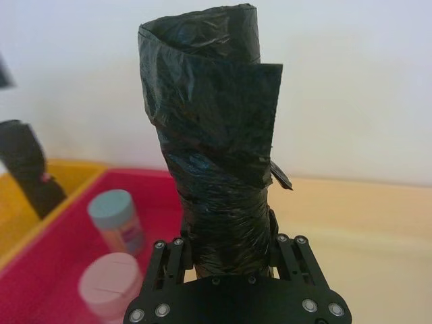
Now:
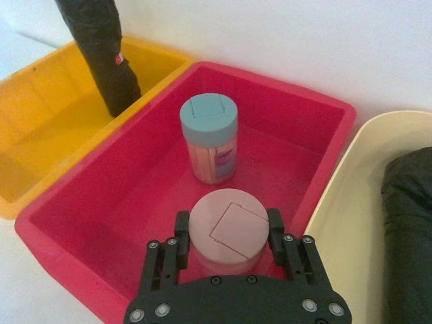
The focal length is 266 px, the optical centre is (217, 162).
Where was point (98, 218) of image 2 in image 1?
[26, 311]
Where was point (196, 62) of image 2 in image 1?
[105, 170]
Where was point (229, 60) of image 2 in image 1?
[133, 163]
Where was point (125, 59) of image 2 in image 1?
[51, 177]
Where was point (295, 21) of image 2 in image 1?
hidden
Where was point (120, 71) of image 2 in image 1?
[46, 187]
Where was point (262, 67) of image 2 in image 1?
[156, 164]
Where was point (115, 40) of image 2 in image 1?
[40, 164]
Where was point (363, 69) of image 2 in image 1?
hidden
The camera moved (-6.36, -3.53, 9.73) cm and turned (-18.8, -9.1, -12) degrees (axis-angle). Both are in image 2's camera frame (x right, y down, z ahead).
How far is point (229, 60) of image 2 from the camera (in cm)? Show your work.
Match in image 1: (133, 163)
Lens distortion: small
Corrected for the turn = (133, 163) rotated by (18.8, 9.1, 12) degrees = (185, 61)
Disparity in x = 185 - 229 = -44 px
Pixels from centre = 185 - 217 = -32 px
Depth = (focal length * move right - pixels from centre * move ahead) / disparity = (266 * (-6.36) - (-32) * 9.73) / (-44) = (-1691.76 - (-311.36)) / (-44) = -1380.4 / (-44) = 31.4 cm
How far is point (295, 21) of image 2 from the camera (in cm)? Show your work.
Match in image 1: hidden, so can't triangulate
Depth by eye ≈ 23.8 cm
